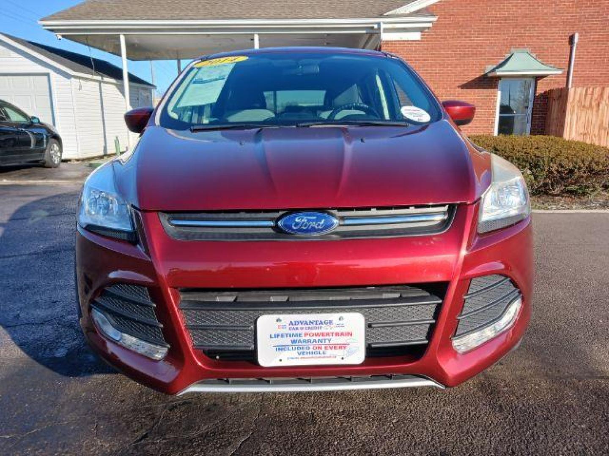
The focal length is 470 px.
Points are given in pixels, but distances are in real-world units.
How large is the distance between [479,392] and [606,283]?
2066 millimetres

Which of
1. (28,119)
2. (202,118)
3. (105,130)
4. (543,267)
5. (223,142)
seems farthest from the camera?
(105,130)

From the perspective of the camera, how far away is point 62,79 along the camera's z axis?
1331 cm

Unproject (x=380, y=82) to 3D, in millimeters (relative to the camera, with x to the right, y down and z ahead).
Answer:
(484, -926, 3023)

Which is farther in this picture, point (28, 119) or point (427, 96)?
point (28, 119)

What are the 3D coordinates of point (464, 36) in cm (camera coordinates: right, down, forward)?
(393, -469, 1162)

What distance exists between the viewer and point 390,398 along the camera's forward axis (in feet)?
7.24

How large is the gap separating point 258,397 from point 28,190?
7587mm

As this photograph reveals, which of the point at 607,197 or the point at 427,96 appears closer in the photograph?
the point at 427,96

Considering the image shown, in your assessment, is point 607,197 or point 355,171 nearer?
point 355,171

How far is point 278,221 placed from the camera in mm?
1669

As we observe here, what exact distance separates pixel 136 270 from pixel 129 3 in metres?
13.0

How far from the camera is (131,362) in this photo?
1.75 metres

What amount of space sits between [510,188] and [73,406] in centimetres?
214

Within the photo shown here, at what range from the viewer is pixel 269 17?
1077 centimetres

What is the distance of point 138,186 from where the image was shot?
181 cm

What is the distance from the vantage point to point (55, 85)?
1330 centimetres

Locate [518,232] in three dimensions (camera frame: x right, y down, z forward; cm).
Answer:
(83, 2, 183)

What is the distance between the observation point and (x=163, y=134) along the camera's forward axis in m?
2.28

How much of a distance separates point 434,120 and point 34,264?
3597 mm

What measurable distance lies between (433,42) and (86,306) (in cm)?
1162

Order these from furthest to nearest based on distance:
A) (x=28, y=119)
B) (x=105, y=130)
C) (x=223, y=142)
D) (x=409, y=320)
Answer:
(x=105, y=130)
(x=28, y=119)
(x=223, y=142)
(x=409, y=320)

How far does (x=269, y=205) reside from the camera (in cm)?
167
